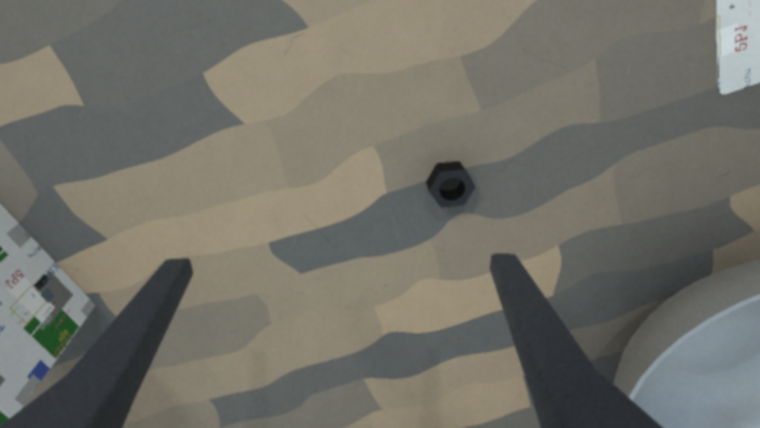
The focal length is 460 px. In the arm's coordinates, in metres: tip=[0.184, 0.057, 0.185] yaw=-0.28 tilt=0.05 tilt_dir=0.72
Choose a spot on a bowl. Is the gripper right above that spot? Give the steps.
Bowl: pixel (728, 373)
Going straight down, the gripper lands at: (345, 143)
Error right in the picture ≈ 0.231 m
Error up in the picture ≈ -0.160 m
Picture right, in the arm's axes = (cos(yaw), sin(yaw)) = (cos(-0.28), sin(-0.28)) = (0.961, -0.276)
Picture up, in the arm's axes = (-sin(yaw), cos(yaw)) = (0.276, 0.961)
Move = error right × picture right + error up × picture up = 0.231 × (0.961, -0.276) + (-0.160) × (0.276, 0.961) = (0.178, -0.218) m
Target = tip + move = (0.184, 0.057) + (0.178, -0.218) = (0.362, -0.161) m
Distance to move = √(0.178² + (-0.218)²) = 0.281 m
Lined up (within 0.02 m)? 0.281 ≥ 0.02, so no
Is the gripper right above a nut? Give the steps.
Nut: pixel (452, 194)
Going straight down, the gripper lands at: (345, 143)
Error right in the picture ≈ 0.050 m
Error up in the picture ≈ -0.026 m
Picture right, in the arm's axes = (cos(yaw), sin(yaw)) = (cos(-0.28), sin(-0.28)) = (0.961, -0.276)
Picture up, in the arm's axes = (-sin(yaw), cos(yaw)) = (0.276, 0.961)
Move = error right × picture right + error up × picture up = 0.050 × (0.961, -0.276) + (-0.026) × (0.276, 0.961) = (0.041, -0.039) m
Target = tip + move = (0.184, 0.057) + (0.041, -0.039) = (0.225, 0.018) m
Distance to move = √(0.041² + (-0.039)²) = 0.057 m
Lined up (within 0.02 m)? 0.057 ≥ 0.02, so no
